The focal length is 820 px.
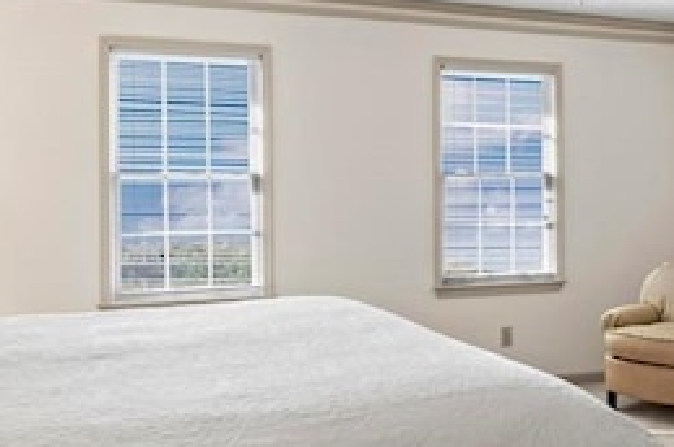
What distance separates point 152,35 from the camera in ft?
14.9

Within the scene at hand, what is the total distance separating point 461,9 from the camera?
202 inches

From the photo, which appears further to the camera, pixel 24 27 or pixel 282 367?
pixel 24 27

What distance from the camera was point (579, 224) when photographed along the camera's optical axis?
5496mm

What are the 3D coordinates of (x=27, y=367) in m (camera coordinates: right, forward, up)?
(-0.87, 2.37, -0.41)

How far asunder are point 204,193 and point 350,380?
281 centimetres

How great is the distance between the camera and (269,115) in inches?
187

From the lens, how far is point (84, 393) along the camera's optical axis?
81.3 inches

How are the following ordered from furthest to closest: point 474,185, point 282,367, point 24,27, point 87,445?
point 474,185 > point 24,27 > point 282,367 > point 87,445

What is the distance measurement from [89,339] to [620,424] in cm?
172

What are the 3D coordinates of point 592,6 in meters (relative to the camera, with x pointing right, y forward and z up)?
(1.64, 5.19, 1.39)

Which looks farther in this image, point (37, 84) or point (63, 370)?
point (37, 84)

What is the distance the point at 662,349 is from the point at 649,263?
1.31 meters

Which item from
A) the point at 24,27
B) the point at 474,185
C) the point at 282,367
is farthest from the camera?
the point at 474,185

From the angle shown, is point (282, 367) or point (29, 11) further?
point (29, 11)

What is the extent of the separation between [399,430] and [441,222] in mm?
3475

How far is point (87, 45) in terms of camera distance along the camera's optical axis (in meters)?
4.45

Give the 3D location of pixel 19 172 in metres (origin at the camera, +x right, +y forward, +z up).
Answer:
(-1.64, 4.36, 0.27)

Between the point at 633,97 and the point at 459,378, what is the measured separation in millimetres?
4123

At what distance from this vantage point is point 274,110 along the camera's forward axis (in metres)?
4.78

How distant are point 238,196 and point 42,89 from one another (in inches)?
46.9

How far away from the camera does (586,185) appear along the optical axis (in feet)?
18.1

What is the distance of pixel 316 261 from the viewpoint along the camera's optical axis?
4.88 metres
